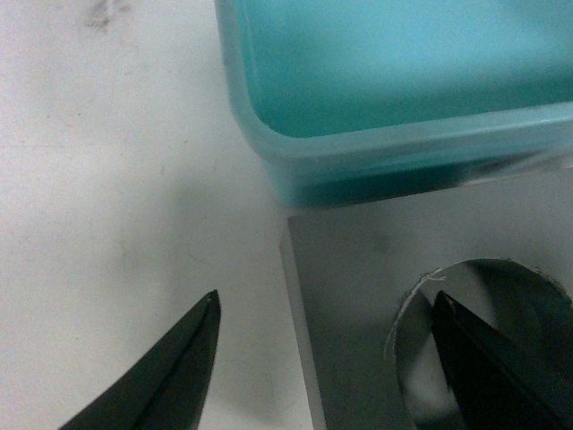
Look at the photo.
### Range to point [346, 417]? Roughly is fine.
Approximately 86 mm.

### If I drew a straight line from point [337, 21] to point [346, 417], how long would it be? Roughly is fine.
Approximately 186 mm.

### Estimate depth: point [119, 381]. Roughly is fine.
Approximately 67 mm.

### How long would a straight line from point [553, 256] to point [166, 130] be? Roughly is fine.
Approximately 165 mm.

### Between point [119, 381] and point [439, 84], how far is it? Roughly is fine.
Approximately 192 mm.

### I want the depth gap: how far behind point [553, 256] is point [439, 84]? Roughly is fine.
Approximately 91 mm.

